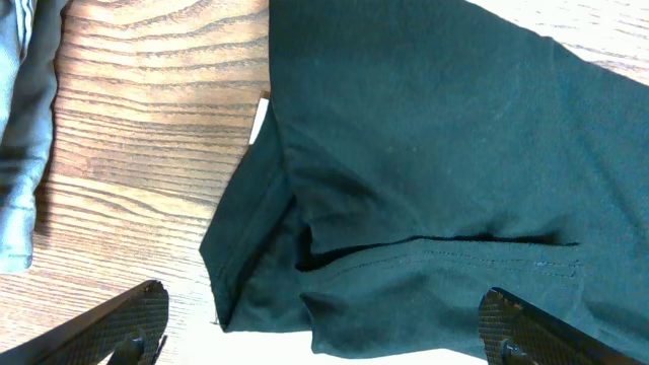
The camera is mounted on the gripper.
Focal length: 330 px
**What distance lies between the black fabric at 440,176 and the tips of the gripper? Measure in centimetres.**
10.9 cm.

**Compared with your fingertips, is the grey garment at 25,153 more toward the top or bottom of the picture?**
Top.

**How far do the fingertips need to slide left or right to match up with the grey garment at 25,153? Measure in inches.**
6.4 in to the left.

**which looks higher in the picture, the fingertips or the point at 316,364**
The fingertips.

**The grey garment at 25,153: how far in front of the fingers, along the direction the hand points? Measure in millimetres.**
95 mm.

